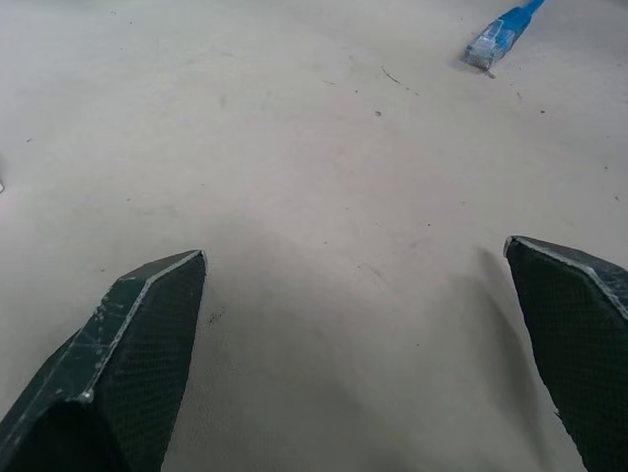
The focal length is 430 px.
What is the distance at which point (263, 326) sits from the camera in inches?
3.96

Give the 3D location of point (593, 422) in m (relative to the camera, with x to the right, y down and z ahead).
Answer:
(0.045, 0.030, 0.068)

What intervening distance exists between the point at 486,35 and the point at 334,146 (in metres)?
0.079

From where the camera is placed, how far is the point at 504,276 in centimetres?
10.9

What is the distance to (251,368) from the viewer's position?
0.312 ft

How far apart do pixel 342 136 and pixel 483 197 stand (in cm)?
4.6

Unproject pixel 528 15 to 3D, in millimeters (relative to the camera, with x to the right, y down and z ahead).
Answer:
(86, -88, 170)

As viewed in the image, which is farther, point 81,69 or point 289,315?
point 81,69

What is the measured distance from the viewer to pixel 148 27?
0.167 metres

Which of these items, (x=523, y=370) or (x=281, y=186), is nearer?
(x=523, y=370)

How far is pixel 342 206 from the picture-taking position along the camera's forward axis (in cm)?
12.1

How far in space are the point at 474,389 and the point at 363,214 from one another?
0.052 m

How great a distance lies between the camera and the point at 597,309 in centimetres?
6.9

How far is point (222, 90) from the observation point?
0.484 ft

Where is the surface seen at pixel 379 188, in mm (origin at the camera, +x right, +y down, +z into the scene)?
(19, -14, 125)

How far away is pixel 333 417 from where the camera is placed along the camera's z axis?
3.53 inches

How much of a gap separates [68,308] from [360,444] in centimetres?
7.3

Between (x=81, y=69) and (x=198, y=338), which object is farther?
(x=81, y=69)

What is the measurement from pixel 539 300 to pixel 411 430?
3.7 cm

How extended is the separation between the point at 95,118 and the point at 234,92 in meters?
0.045

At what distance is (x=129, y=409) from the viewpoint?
6.4cm
